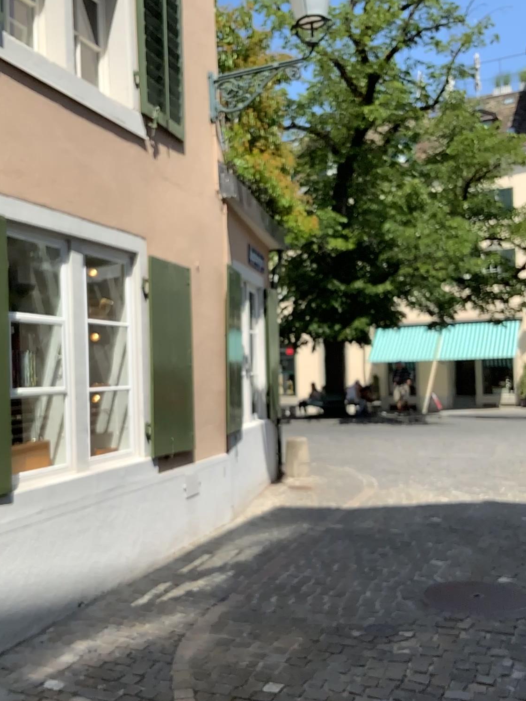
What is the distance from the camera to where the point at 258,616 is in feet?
14.3

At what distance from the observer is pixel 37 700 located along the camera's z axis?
3301 millimetres

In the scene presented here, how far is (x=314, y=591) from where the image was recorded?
4.77 m

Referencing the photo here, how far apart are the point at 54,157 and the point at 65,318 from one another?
3.27 ft

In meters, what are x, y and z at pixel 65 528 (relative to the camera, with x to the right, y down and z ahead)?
(-1.17, 1.05, 4.41)

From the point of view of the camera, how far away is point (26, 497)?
4080mm

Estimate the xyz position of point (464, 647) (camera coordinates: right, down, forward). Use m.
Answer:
(1.04, 1.52, 3.85)

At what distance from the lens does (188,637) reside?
13.2 feet

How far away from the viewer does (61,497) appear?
14.1 ft

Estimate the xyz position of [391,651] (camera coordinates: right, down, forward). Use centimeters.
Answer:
(65, 153, 381)

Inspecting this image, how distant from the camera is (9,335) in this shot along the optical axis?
4158mm

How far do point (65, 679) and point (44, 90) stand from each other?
10.7 ft

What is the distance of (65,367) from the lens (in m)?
4.80

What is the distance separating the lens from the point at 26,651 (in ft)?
12.5
